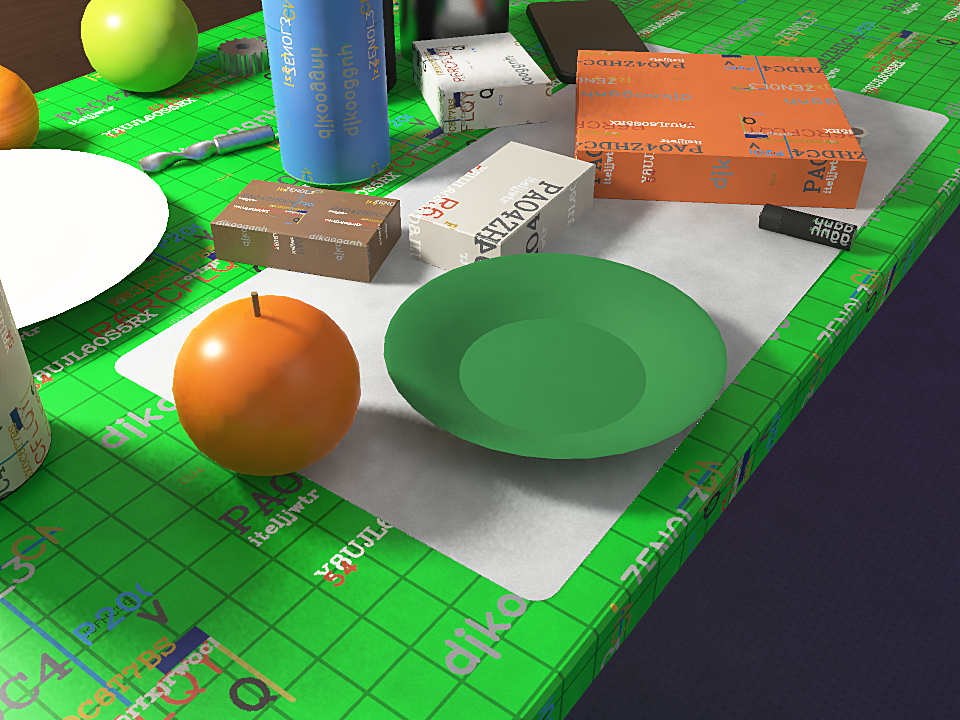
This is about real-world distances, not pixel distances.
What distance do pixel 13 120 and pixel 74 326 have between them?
180 millimetres

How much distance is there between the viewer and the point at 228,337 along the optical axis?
377 mm

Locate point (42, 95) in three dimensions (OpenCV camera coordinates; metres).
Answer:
(-0.305, -0.184, 0.712)

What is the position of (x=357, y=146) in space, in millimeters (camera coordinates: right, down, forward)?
(-71, -123, 591)

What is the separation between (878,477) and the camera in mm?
1492

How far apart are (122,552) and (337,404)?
0.10 m

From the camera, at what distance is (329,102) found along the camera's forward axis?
56.9 centimetres

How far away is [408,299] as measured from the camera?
476 millimetres

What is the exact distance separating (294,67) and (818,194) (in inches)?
11.93

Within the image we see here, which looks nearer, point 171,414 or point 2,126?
point 171,414

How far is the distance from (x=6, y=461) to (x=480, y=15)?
0.48 meters

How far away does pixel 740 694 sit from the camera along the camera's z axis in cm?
120.2

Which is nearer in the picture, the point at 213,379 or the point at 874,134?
the point at 213,379

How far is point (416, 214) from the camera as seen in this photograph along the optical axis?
0.53 m

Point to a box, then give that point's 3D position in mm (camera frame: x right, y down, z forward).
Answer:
(308, 230), at (-87, -66, 521)

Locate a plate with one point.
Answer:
[555, 355]

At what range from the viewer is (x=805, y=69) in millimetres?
673

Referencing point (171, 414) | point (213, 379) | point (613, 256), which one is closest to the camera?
point (213, 379)

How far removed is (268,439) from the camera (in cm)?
37.5
